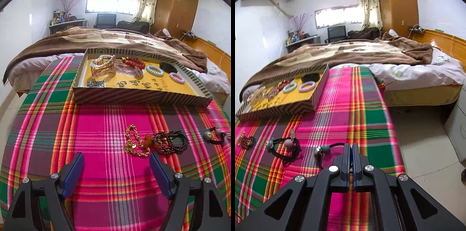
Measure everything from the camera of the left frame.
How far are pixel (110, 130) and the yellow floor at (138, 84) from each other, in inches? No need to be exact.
5 inches
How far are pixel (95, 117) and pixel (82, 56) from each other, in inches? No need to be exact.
11 inches
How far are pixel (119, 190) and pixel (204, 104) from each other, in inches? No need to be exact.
11 inches
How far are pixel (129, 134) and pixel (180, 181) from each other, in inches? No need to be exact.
4 inches
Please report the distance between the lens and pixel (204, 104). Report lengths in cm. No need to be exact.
21 centimeters
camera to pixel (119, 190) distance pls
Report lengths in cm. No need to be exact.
10 centimeters
